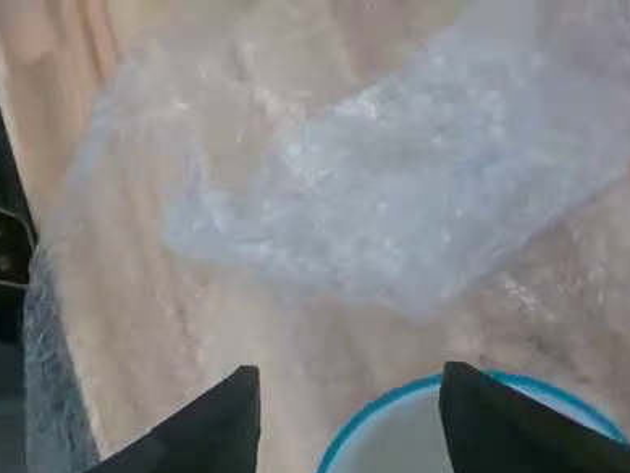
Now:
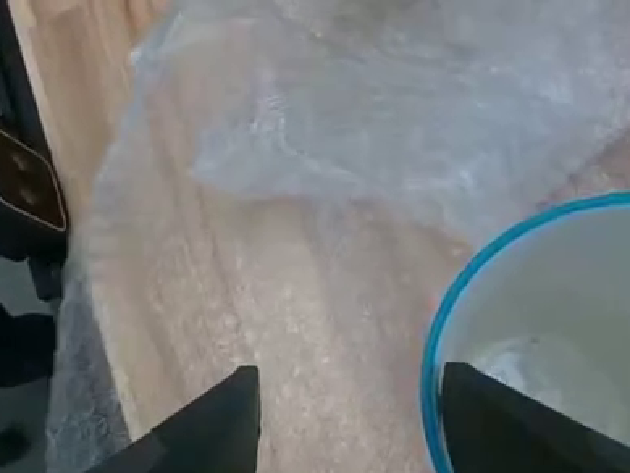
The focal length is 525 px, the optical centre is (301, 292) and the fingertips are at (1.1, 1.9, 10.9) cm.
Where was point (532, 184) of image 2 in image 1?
[468, 268]
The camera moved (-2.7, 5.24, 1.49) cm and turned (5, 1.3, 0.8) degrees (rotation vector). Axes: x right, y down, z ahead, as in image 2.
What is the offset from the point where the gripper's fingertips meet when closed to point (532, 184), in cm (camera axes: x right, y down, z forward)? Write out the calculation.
Same point in image 1: (468, 268)
Lens distortion: small
Corrected for the turn = (468, 268) rotated by (-5, -1.3, -0.8) degrees = (455, 312)
Disparity in y = 312 - 184 = 128 px
Pixels from centre = 312 - 292 = 20 px
Depth = (focal length * move down - pixels from centre * move ahead) / disparity = (525 * 5.24 - 20 * 1.49) / 128 = (2751 - 29.8) / 128 = 2721.2 / 128 = 21.3 cm
Right of the camera = (x - centre x) * depth / focal length = (532 - 301) * 21.3 / 525 = 9.4 cm
Down from the camera = (y - centre y) * depth / focal length = (184 - 292) * 21.3 / 525 = -4.4 cm
Offset = (right, down, depth) - fingertips = (9.4, -4.4, 21.3) - (1.1, 1.9, 10.9) = (8.3, -6.3, 10.4) cm
Between the fingers? no
